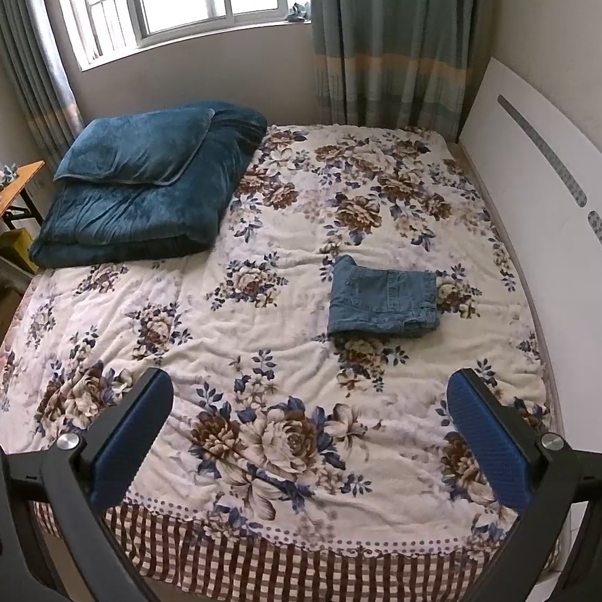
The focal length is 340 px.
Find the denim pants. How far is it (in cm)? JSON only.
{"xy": [384, 304], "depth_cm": 83.4}
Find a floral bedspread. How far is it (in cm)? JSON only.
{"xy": [252, 349], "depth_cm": 82.3}
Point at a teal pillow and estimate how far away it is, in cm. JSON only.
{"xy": [132, 147], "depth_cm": 107.0}
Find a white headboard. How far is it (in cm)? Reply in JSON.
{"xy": [578, 250], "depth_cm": 69.4}
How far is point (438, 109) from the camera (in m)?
1.424
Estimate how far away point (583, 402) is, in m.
0.582
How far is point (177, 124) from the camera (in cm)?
109.9
